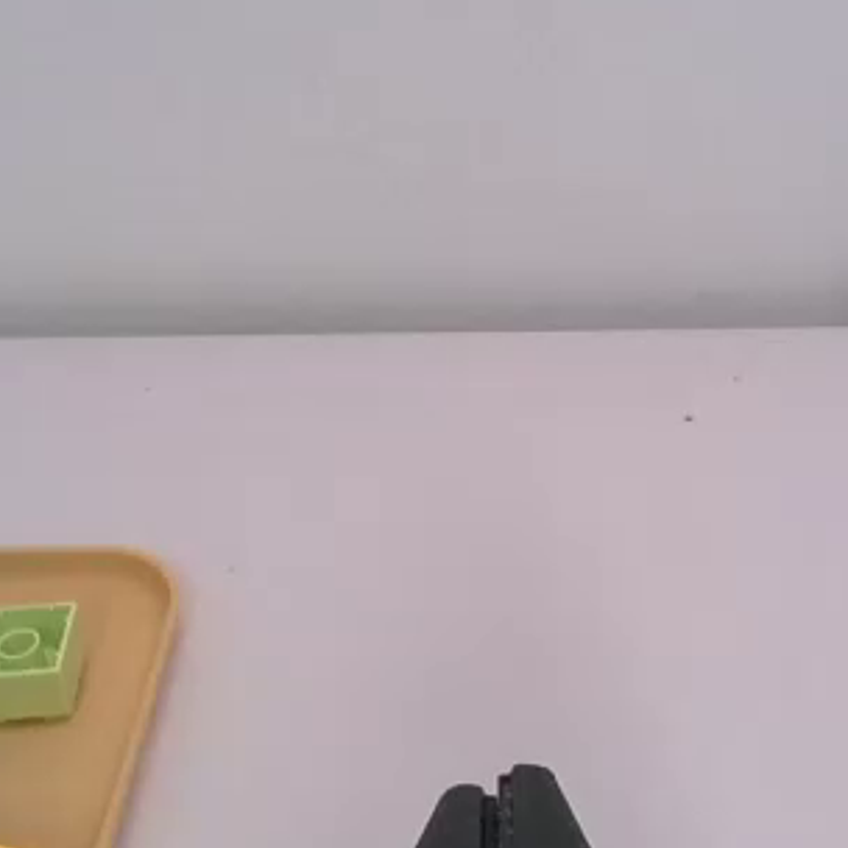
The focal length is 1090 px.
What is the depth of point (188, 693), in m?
0.355
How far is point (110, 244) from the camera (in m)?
0.558
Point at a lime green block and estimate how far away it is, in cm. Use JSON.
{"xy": [18, 668], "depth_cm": 33.1}
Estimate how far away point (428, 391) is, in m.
0.516
